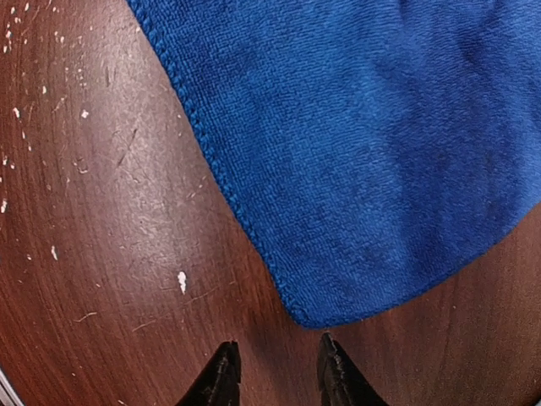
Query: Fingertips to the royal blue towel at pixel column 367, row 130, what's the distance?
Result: 8.5 centimeters from the fingertips.
